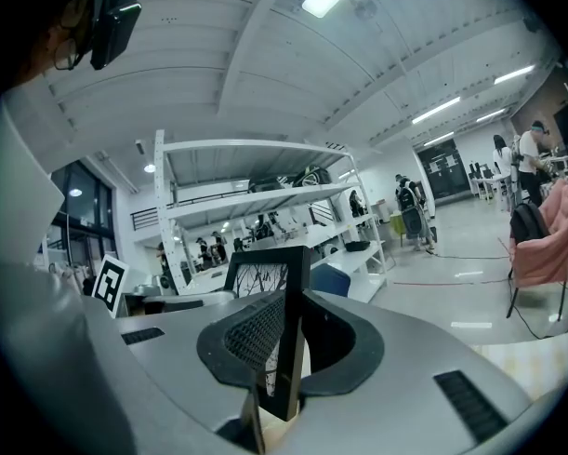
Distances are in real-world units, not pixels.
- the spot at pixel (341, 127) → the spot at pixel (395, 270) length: 3.06 m
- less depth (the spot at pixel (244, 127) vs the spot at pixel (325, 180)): the spot at pixel (325, 180)
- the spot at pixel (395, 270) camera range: 1.87 m
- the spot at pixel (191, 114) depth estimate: 1.28 m
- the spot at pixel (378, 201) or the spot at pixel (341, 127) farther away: the spot at pixel (378, 201)
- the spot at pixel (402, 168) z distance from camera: 3.68 m
